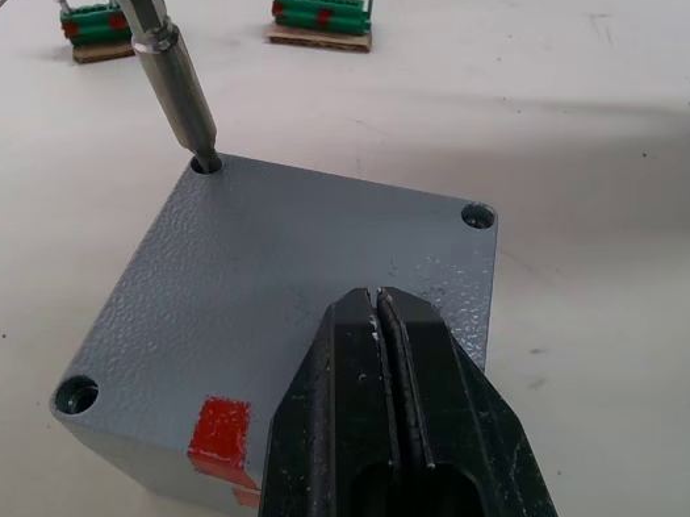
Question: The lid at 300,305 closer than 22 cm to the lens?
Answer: yep

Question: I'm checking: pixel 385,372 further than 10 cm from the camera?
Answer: nope

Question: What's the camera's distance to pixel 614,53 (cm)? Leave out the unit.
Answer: 26.8

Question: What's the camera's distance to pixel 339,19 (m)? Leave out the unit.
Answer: 0.252

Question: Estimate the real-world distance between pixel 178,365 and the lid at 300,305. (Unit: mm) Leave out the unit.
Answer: 27

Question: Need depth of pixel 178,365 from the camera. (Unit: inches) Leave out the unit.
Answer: 3.9

